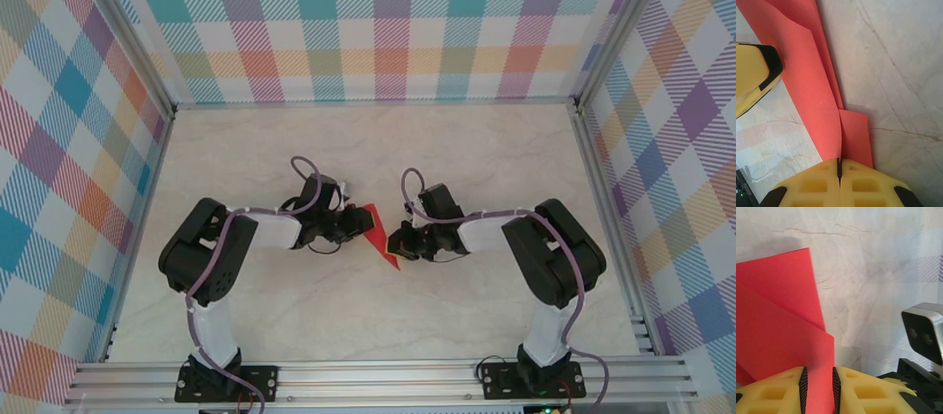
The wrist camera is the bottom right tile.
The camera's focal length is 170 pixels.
Query: distance left right from fingers to the sheet @ (761, 323)?
Result: left 2.5 centimetres
Query: What's the end-effector-frame vertical offset between the gripper's line and the sheet @ (761, 323)?
Result: up 3.6 centimetres
